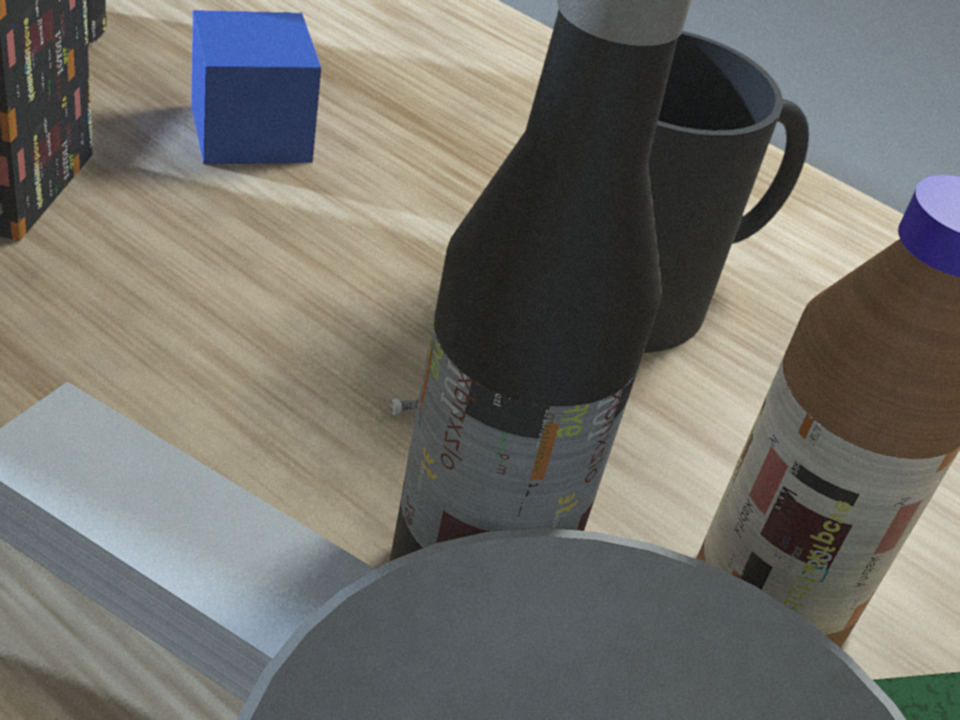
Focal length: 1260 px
The depth of the point at (574, 440) is 0.349 m.
The distance from the camera to the point at (63, 45) is 0.522 m.
The depth of the block at (254, 87) is 0.572 m.
The depth of the bottle at (547, 292) is 0.317 m.
The depth of the point at (357, 516) is 0.449 m.
